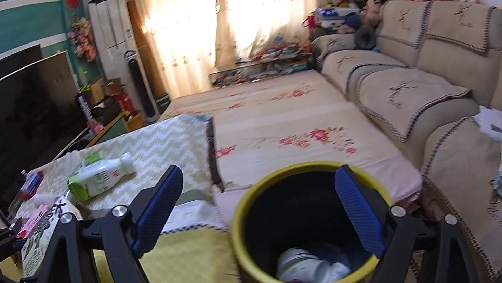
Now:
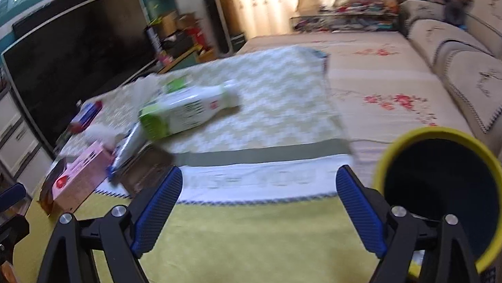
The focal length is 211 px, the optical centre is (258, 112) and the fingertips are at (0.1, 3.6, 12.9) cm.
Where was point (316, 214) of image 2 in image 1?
[174, 242]
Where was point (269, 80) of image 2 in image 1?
[158, 149]
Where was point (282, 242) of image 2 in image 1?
[153, 260]
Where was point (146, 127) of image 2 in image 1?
[73, 192]
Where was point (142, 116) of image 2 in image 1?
[69, 184]
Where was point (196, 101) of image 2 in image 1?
[103, 171]
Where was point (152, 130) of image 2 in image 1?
[77, 194]
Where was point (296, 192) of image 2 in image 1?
[163, 229]
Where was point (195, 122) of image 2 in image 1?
[105, 187]
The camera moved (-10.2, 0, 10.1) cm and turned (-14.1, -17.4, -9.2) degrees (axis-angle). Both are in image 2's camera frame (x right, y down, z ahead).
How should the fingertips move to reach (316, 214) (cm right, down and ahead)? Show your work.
Same point in image 1: (174, 242)
Lens distortion: too large to triangulate
Estimated depth: about 16.3 cm
Right of the camera: about 5.0 cm
Down from the camera: about 8.9 cm
From the fingertips = (right, down, depth) - fingertips = (5.0, 8.9, 16.3) - (0.1, 3.6, 12.9) = (4.9, 5.3, 3.4) cm
Between the fingers? no
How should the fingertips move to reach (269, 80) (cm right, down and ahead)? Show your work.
Same point in image 1: (158, 149)
Lens distortion: too large to triangulate
Estimated depth: about 35.4 cm
Right of the camera = (x - centre x) * depth / focal length = (269 - 258) * 35.4 / 211 = 1.8 cm
Down from the camera = (y - centre y) * depth / focal length = (80 - 112) * 35.4 / 211 = -5.4 cm
From the fingertips = (right, down, depth) - fingertips = (1.8, -5.4, 35.4) - (0.1, 3.6, 12.9) = (1.7, -9.0, 22.5) cm
Between the fingers? no
